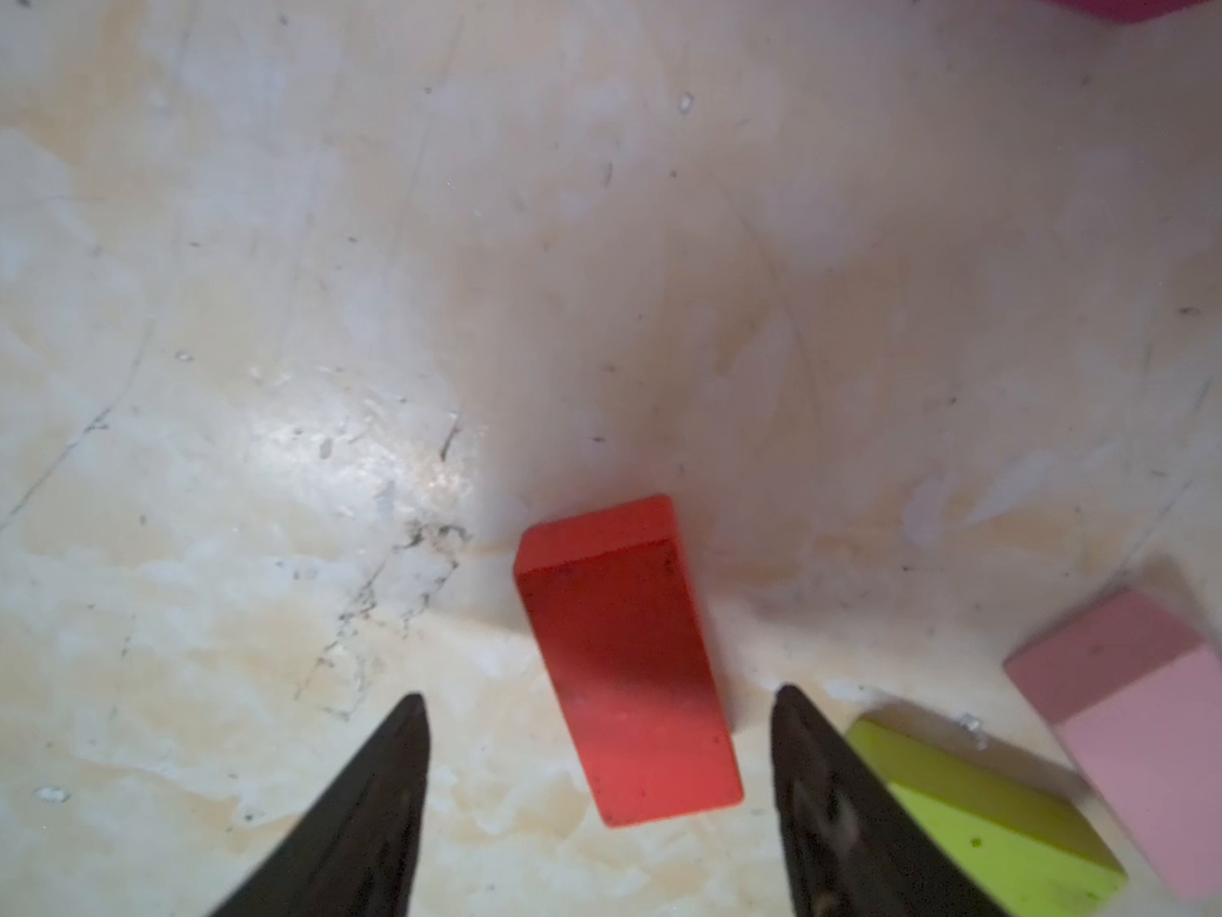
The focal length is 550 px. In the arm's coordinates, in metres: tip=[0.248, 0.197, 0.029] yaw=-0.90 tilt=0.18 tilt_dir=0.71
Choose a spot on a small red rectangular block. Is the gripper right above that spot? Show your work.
Small red rectangular block: pixel (625, 660)
Going straight down, the gripper lands at: (591, 700)
Offset right in the image: about 0.005 m
Offset up in the image: about 0.008 m
Image right, in the arm's axes = (cos(yaw), sin(yaw)) = (cos(-0.90), sin(-0.90)) = (0.622, -0.783)
Image up, in the arm's axes = (-sin(yaw), cos(yaw)) = (0.783, 0.622)
Move = offset right * image right + offset up * image up = 0.005 * (0.622, -0.783) + 0.008 * (0.783, 0.622) = (0.009, 0.001) m
Target = tip + move = (0.248, 0.197) + (0.009, 0.001) = (0.257, 0.198) m
Length of the move = sqrt(0.009^2 + 0.001^2) = 0.009 m
Lined up (within 0.02 m)? 0.009 < 0.02, so yes
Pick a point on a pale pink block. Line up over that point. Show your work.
Pale pink block: pixel (1154, 745)
Going straight down, the gripper lands at: (591, 700)
Offset right in the image: about 0.109 m
Offset up in the image: about -0.010 m
Image right, in the arm's axes = (cos(yaw), sin(yaw)) = (cos(-0.90), sin(-0.90)) = (0.622, -0.783)
Image up, in the arm's axes = (-sin(yaw), cos(yaw)) = (0.783, 0.622)
Move = offset right * image right + offset up * image up = 0.109 * (0.622, -0.783) + (-0.010) * (0.783, 0.622) = (0.060, -0.092) m
Target = tip + move = (0.248, 0.197) + (0.060, -0.092) = (0.308, 0.105) m
Length of the move = sqrt(0.060^2 + (-0.092)^2) = 0.110 m
Lined up before the move (within 0.02 m)? 0.110 >= 0.02, so no
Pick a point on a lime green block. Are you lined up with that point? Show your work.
Lime green block: pixel (986, 828)
Going straight down, the gripper lands at: (591, 700)
Offset right in the image: about 0.083 m
Offset up in the image: about -0.031 m
Image right, in the arm's axes = (cos(yaw), sin(yaw)) = (cos(-0.90), sin(-0.90)) = (0.622, -0.783)
Image up, in the arm's axes = (-sin(yaw), cos(yaw)) = (0.783, 0.622)
Move = offset right * image right + offset up * image up = 0.083 * (0.622, -0.783) + (-0.031) * (0.783, 0.622) = (0.027, -0.084) m
Target = tip + move = (0.248, 0.197) + (0.027, -0.084) = (0.275, 0.113) m
Length of the move = sqrt(0.027^2 + (-0.084)^2) = 0.088 m
Lined up (within 0.02 m)? 0.088 >= 0.02, so no
